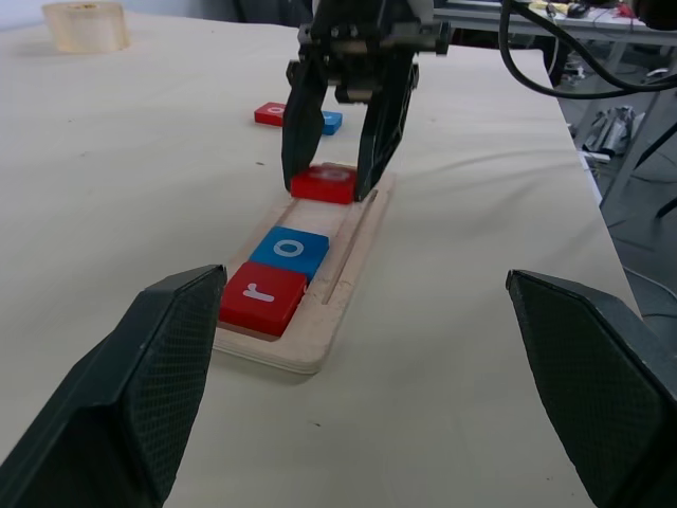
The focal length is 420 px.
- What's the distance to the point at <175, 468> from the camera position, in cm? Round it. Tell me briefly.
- I'd estimate 7 cm.
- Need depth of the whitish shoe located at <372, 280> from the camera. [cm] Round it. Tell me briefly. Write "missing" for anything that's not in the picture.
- missing
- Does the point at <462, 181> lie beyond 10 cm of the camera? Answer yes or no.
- yes
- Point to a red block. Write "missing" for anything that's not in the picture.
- <272, 112>
